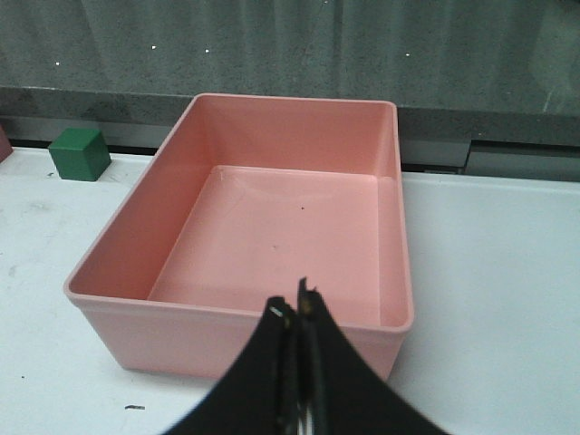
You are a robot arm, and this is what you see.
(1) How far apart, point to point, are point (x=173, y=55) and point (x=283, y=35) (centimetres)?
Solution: 17.6
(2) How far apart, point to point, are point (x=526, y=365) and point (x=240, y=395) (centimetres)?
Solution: 37.9
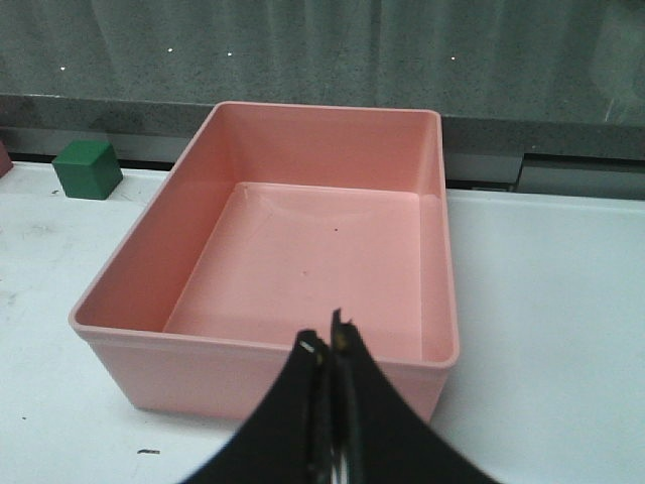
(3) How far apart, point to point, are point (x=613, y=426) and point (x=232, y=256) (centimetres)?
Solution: 34.9
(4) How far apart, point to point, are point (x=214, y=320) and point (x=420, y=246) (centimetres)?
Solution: 21.6
